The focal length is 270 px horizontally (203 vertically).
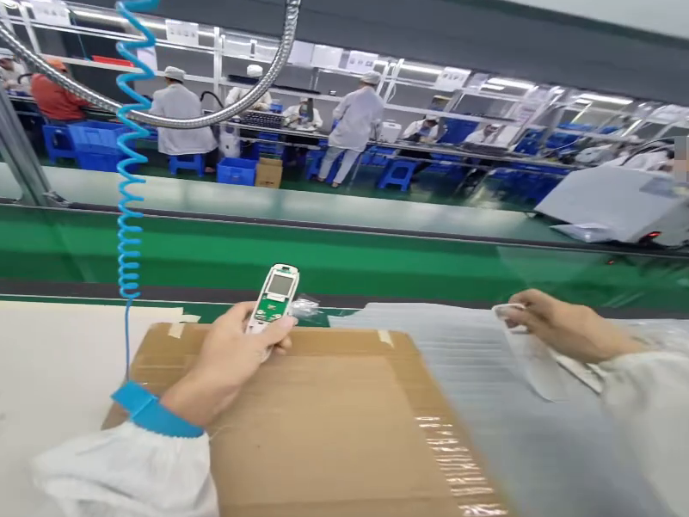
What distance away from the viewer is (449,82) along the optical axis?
12.185 feet

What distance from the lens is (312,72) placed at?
10.625 ft

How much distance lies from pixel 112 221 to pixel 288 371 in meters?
0.72

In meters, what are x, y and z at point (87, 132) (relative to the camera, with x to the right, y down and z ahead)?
(-2.822, -1.872, 2.344)

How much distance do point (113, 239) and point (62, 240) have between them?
0.12m

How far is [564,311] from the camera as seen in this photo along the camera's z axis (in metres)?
0.39

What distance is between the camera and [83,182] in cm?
126.6

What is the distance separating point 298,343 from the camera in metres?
0.35

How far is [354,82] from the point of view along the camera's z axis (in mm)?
3233

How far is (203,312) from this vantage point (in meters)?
0.35

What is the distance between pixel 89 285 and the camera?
0.56 meters

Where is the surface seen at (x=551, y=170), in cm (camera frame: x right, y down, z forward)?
(414.5, -244.8, 692.5)

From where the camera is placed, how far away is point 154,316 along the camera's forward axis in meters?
0.32

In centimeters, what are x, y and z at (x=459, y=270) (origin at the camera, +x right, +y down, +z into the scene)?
(53.2, 7.9, 150.7)
